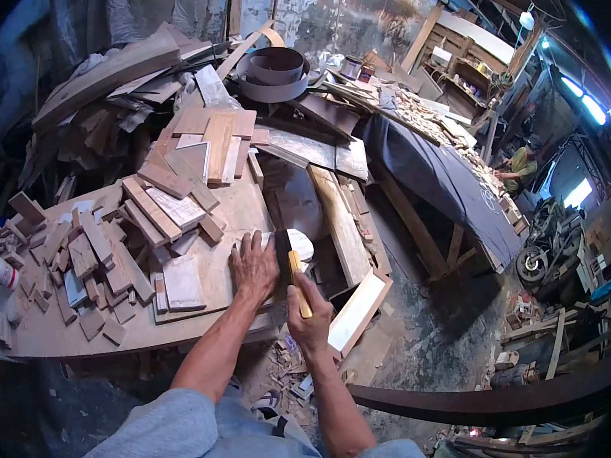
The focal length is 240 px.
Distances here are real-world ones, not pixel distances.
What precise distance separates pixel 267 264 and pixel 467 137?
2970mm

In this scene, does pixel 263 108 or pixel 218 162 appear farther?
pixel 263 108

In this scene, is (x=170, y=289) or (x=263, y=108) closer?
(x=170, y=289)

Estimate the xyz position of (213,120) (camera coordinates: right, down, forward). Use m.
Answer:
(-0.314, -0.381, 0.713)

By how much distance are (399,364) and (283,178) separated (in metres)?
1.472

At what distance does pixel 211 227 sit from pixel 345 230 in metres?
1.081

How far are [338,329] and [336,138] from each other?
1.022 metres

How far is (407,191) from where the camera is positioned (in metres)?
1.636

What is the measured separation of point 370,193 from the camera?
1.919m

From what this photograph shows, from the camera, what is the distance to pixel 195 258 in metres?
0.496

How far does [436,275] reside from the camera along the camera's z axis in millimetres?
1588

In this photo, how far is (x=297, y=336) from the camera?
355 mm

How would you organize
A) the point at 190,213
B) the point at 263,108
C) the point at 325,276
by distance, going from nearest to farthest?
the point at 190,213 → the point at 263,108 → the point at 325,276

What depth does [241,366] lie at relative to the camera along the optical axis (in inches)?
47.77

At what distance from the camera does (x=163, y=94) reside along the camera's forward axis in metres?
0.737

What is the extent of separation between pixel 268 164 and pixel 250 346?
112.5cm

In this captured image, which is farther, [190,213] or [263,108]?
[263,108]

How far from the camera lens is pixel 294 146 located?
3.678ft

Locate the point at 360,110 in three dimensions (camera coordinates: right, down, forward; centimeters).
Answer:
(47.9, -101.1, 178.9)

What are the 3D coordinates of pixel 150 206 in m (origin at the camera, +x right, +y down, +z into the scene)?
(-0.347, -0.053, 0.446)

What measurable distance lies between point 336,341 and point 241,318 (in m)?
0.814

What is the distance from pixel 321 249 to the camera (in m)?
1.547

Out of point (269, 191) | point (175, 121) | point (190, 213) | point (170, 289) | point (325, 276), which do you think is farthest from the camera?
point (325, 276)
